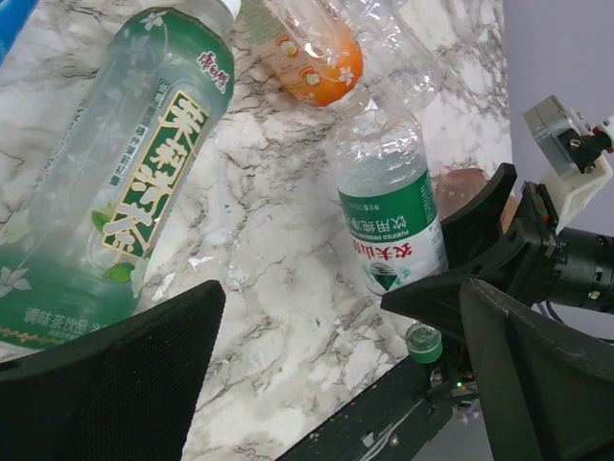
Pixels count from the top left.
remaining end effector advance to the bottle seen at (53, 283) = 1.1 cm
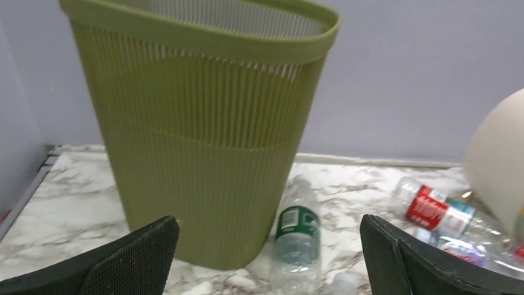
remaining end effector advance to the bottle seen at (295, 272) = 8.1 cm
